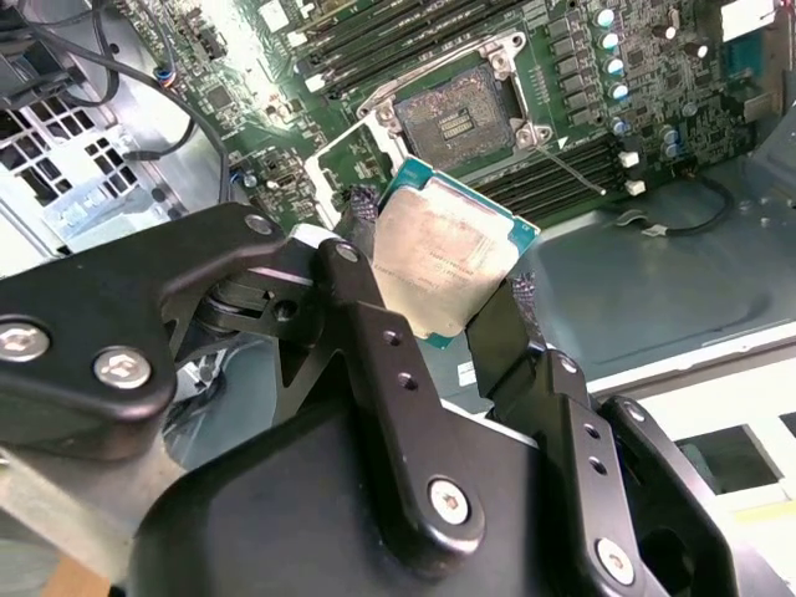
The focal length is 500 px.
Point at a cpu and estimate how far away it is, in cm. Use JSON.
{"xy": [450, 264], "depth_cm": 14.4}
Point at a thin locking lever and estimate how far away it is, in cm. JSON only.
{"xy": [591, 183], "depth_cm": 31.2}
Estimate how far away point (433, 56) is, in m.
0.273
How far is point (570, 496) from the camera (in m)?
0.076
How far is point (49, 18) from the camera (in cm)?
26.2
